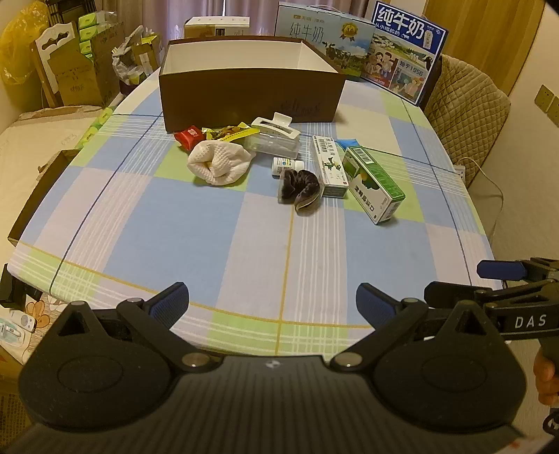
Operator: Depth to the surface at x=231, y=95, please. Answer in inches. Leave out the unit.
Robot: 15.9
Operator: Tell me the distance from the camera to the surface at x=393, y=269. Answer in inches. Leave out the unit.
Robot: 12.2
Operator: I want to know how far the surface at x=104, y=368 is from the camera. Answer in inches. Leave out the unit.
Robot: 1.9
